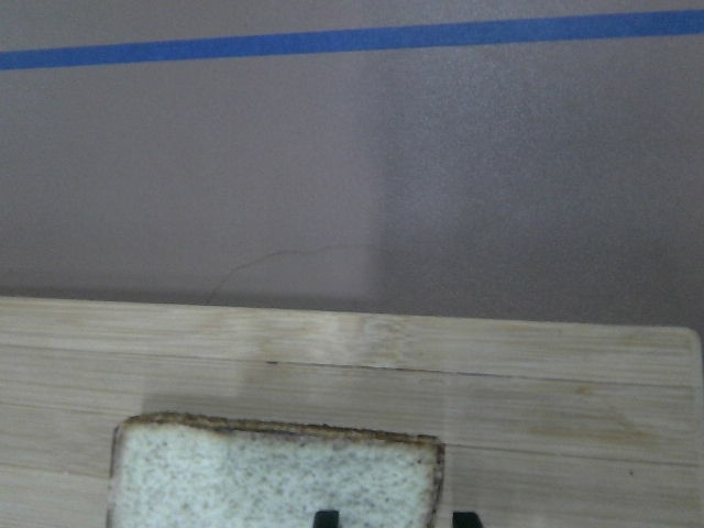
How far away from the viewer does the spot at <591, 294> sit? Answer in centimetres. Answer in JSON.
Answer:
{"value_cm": 18.1}
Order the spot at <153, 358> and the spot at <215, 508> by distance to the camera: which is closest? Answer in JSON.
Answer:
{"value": "spot at <215, 508>"}
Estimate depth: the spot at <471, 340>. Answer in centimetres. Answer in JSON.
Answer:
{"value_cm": 17.0}
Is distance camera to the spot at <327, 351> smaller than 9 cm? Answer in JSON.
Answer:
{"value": false}
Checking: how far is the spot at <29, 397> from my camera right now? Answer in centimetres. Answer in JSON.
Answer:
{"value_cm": 19.9}
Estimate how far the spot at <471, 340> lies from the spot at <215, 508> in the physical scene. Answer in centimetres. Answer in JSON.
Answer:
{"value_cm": 9.9}
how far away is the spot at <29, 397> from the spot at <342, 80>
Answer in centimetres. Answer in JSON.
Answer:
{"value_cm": 18.0}
